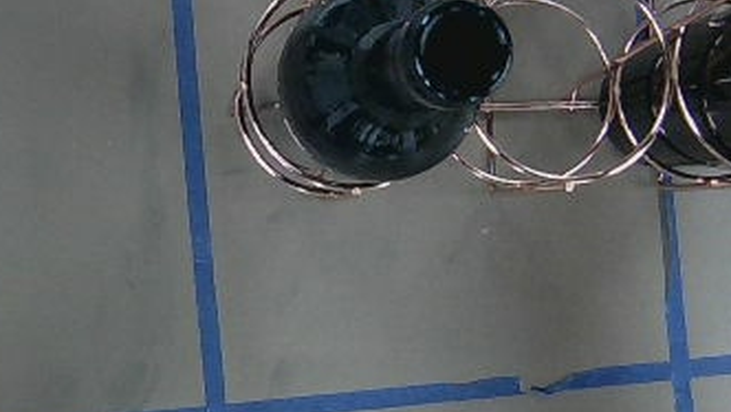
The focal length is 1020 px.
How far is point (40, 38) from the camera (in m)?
0.50
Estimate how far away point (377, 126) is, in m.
0.33
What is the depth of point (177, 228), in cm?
50.3
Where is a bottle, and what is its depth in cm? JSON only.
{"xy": [388, 67], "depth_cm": 28.5}
